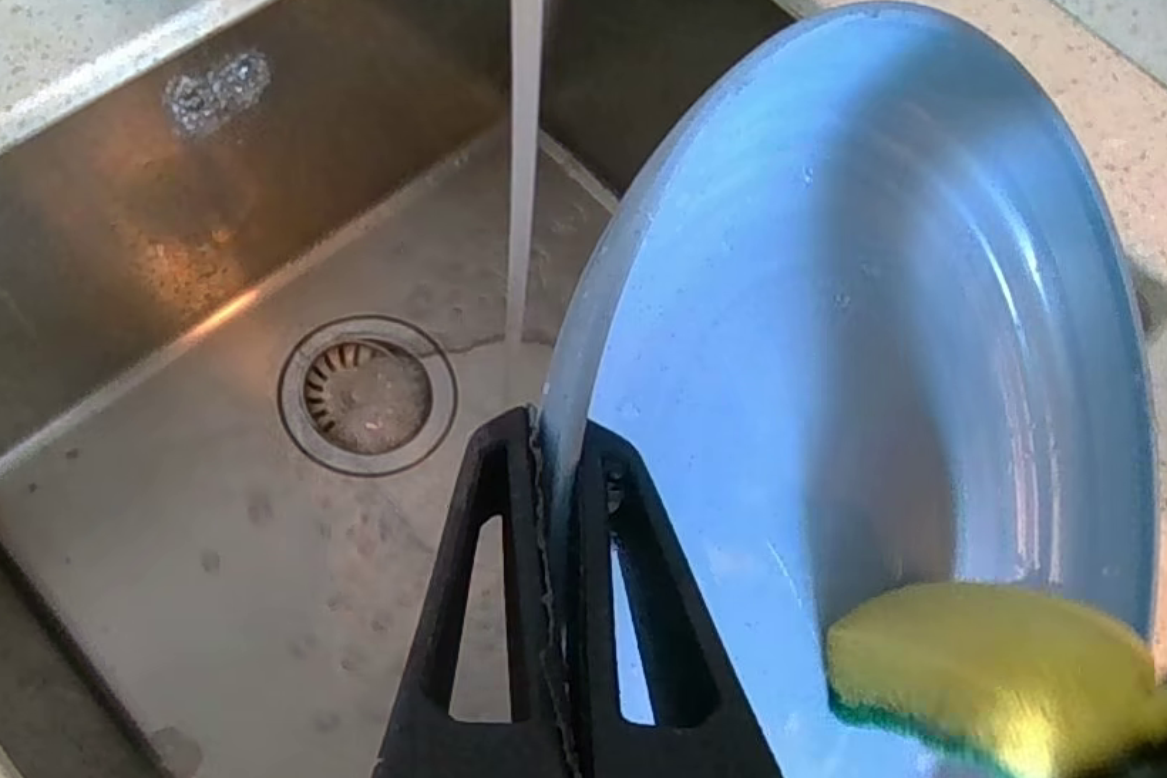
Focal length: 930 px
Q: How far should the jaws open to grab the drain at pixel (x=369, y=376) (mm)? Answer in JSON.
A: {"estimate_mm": 115}
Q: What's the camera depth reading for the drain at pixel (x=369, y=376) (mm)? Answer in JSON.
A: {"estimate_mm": 622}
